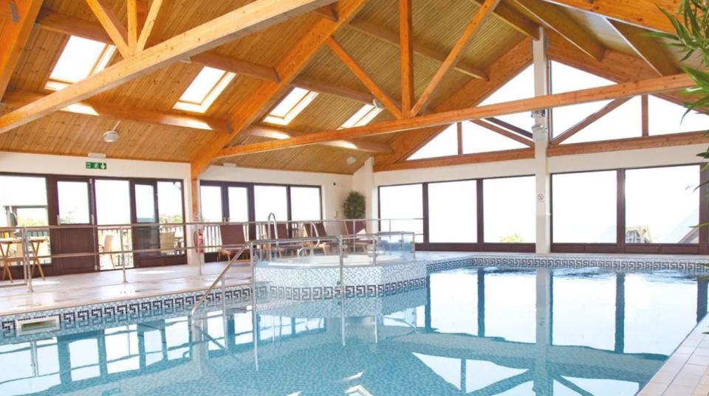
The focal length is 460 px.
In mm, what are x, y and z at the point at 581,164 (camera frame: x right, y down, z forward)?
(4995, -747, 10031)

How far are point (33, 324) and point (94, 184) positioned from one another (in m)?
4.05

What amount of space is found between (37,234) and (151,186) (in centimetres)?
214

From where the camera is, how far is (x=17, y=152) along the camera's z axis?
7500mm

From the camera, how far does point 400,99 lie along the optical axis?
11383 mm

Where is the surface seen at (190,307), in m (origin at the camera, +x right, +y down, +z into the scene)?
(-2.14, 1.44, 5.96)

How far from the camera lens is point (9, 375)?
3.75 meters

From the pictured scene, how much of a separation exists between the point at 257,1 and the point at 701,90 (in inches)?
109

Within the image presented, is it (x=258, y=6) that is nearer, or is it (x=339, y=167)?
(x=258, y=6)

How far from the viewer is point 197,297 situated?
6.07 m

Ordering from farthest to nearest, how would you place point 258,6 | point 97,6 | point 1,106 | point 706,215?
point 706,215, point 1,106, point 97,6, point 258,6

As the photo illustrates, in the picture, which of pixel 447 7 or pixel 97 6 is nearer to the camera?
pixel 97 6

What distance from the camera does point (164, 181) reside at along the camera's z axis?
950 cm

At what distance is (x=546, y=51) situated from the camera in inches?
401

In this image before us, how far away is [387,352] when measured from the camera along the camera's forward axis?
4.18 m

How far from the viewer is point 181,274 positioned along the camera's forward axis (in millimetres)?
7590

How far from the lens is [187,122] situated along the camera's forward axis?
27.6ft

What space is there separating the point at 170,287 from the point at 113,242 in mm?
3403

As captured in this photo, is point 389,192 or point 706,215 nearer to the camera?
point 706,215

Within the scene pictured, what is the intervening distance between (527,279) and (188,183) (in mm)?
7061

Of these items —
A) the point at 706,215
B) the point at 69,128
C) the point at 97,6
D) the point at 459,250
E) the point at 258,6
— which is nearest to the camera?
the point at 258,6

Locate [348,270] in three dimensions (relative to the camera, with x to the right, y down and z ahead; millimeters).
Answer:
(-84, 1102, 6945)

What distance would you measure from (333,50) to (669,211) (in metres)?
7.53
